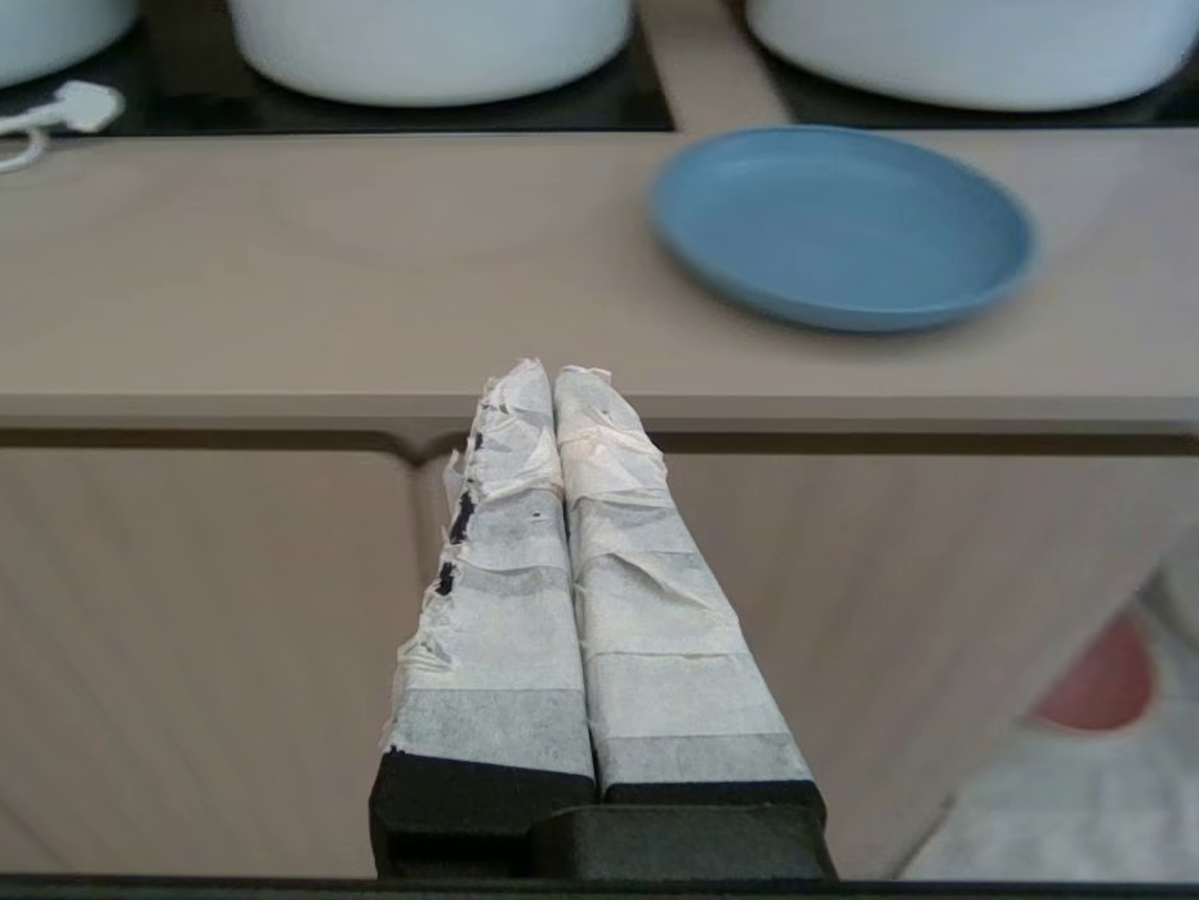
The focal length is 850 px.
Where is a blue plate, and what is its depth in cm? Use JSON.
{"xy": [832, 225], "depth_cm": 48.9}
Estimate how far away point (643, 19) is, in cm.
72.2
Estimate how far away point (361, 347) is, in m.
0.42
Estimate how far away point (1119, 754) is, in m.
0.71
